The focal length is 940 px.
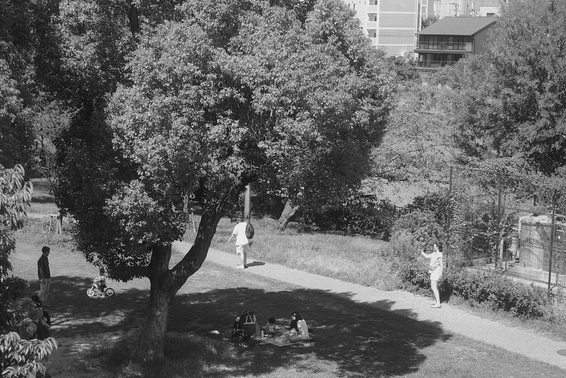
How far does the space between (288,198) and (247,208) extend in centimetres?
1308

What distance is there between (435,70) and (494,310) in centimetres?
5815

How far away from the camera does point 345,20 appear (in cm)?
1862

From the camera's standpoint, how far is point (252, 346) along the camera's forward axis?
20.6 meters

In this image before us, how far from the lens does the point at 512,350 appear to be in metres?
20.7

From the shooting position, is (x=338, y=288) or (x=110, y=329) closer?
(x=110, y=329)

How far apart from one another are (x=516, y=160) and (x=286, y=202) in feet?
29.1

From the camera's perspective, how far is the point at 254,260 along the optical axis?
2974 centimetres

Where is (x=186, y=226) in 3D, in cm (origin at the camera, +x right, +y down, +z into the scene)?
(-188, 72, 1813)

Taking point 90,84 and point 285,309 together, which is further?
point 285,309

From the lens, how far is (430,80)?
226ft

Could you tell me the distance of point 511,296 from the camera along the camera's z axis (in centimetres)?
2351

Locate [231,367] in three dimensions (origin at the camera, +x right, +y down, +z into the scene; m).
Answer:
(-1.06, 3.70, 19.25)

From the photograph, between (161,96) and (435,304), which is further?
(435,304)

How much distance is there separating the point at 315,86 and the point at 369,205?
1922cm

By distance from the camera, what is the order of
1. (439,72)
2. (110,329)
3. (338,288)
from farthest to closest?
(439,72) → (338,288) → (110,329)

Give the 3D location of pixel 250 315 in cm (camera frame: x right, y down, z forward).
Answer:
(-74, 287, 2113)

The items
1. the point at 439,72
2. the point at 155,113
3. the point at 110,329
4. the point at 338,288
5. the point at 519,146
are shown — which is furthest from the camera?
the point at 439,72

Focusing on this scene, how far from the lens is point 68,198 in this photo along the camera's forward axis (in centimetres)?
1831

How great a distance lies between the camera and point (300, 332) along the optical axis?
2105 cm

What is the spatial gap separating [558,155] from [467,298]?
9915mm

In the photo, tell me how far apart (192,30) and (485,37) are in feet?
171

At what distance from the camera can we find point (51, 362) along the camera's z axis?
63.5 feet
